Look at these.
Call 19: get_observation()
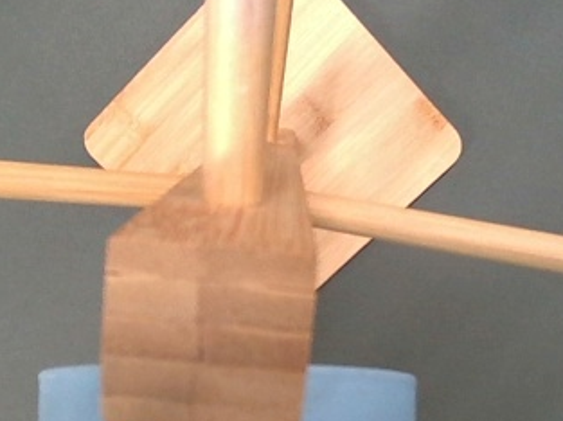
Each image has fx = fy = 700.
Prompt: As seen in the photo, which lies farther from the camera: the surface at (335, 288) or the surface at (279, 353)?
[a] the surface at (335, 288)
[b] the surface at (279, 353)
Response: a

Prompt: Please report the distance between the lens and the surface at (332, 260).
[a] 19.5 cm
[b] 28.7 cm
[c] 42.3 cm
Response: c

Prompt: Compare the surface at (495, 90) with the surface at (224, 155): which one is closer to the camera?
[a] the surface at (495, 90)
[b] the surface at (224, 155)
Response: b

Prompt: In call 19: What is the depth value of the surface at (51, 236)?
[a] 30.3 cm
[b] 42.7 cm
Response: b

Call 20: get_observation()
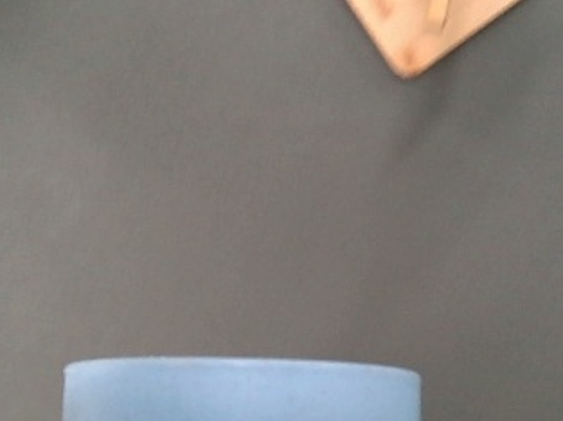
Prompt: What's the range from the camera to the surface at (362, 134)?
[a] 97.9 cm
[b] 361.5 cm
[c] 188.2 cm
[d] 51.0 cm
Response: d

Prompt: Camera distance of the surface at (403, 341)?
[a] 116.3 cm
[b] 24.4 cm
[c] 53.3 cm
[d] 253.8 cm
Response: c

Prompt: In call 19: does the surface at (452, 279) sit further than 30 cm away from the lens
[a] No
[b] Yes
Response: b

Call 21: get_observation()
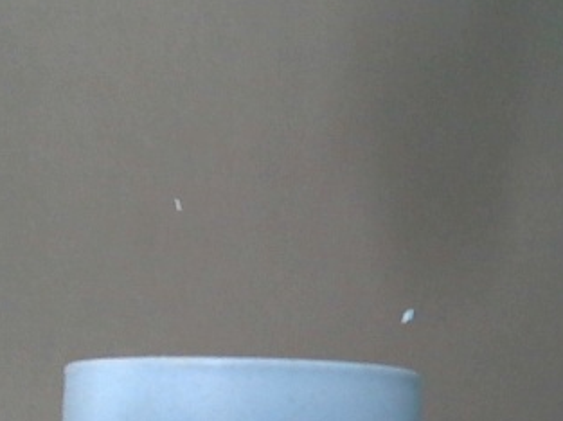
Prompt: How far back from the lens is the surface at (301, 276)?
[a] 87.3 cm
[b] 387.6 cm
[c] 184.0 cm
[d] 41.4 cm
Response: d

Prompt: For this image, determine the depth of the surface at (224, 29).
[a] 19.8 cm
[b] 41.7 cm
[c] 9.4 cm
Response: b

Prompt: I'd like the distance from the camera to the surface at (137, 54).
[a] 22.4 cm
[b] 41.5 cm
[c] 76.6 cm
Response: b

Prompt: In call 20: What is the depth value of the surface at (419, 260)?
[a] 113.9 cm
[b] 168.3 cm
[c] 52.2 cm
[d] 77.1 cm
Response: c

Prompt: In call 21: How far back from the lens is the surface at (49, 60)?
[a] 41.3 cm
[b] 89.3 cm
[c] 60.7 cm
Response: a

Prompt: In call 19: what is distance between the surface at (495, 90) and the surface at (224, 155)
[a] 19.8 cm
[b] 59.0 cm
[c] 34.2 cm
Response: c

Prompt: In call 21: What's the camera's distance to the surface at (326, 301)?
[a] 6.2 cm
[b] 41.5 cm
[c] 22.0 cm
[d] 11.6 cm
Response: b

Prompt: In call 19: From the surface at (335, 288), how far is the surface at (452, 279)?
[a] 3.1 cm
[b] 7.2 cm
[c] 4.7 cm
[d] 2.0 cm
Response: b

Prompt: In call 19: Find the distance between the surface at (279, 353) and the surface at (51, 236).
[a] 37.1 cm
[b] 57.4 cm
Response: a

